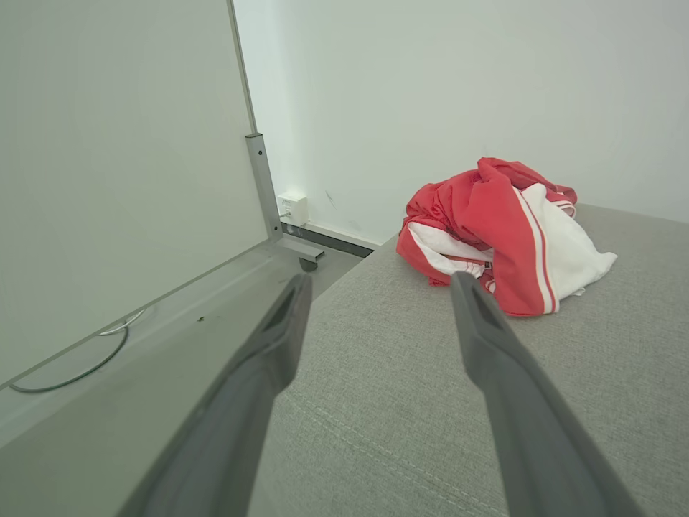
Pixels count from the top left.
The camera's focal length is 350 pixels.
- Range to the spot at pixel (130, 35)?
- 66.7 cm
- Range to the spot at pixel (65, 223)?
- 66.1 cm
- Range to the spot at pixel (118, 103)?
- 68.1 cm
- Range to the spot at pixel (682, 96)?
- 48.7 cm
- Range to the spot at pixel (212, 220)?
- 89.8 cm
